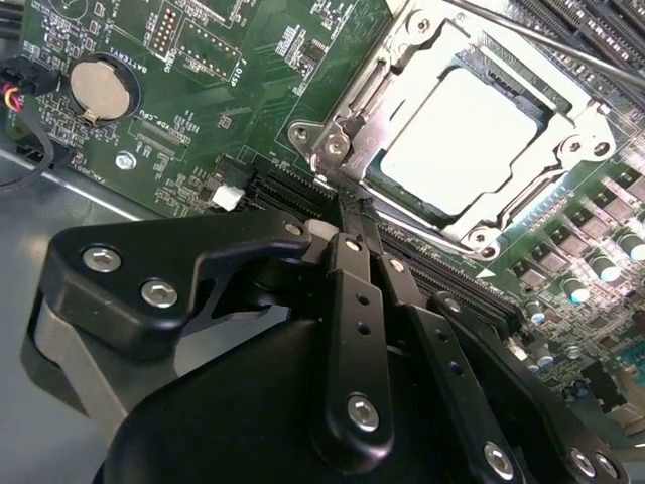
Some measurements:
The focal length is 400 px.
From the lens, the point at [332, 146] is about 14.2cm away.
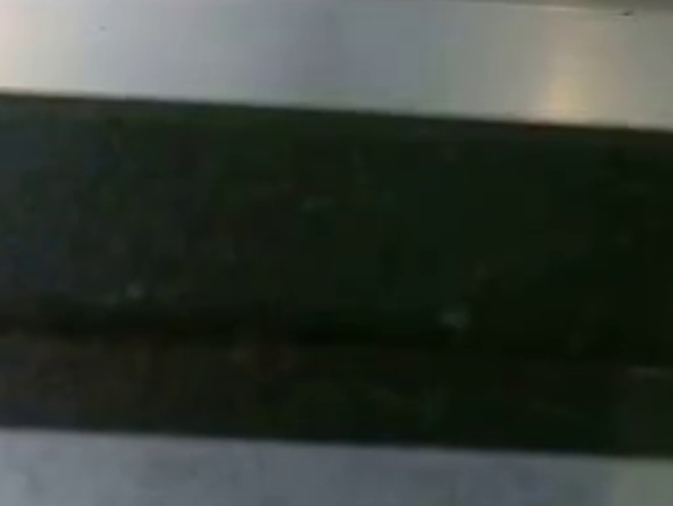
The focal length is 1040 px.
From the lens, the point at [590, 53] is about 23.4cm away.
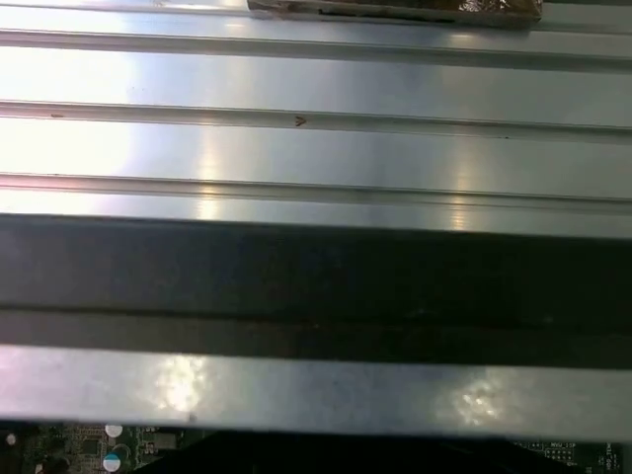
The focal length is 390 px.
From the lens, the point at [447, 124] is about 21.8cm away.
